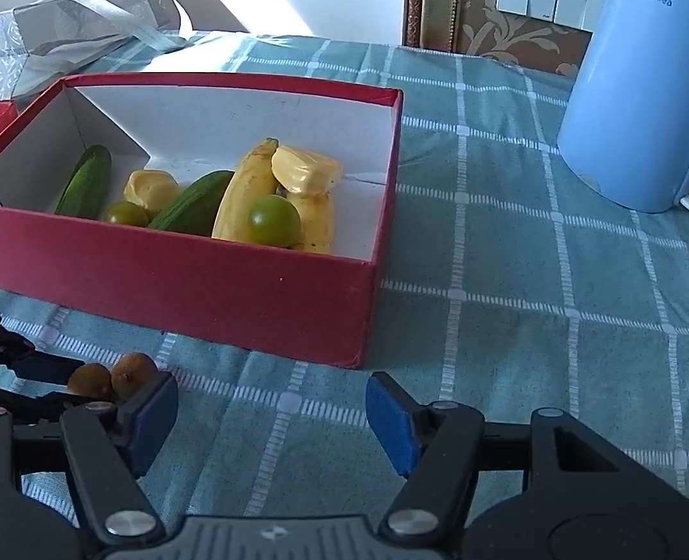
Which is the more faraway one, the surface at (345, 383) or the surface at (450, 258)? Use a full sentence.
Of the surface at (345, 383) and the surface at (450, 258), the one with the larger depth is the surface at (450, 258).
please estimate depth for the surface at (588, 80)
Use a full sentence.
The surface at (588, 80) appears at a camera distance of 38.9 cm.
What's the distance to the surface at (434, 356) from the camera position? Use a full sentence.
From where the picture was taken, the surface at (434, 356) is about 30.0 cm away.
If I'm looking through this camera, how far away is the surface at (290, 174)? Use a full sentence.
From the viewpoint of this photo, the surface at (290, 174) is 32.0 cm away.
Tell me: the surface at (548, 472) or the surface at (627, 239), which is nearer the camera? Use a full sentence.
Of the surface at (548, 472) and the surface at (627, 239), the shallower in depth is the surface at (548, 472).
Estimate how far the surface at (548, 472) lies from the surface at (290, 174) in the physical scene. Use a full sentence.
In the real scene, the surface at (290, 174) and the surface at (548, 472) are separated by 27.9 cm, point to point.
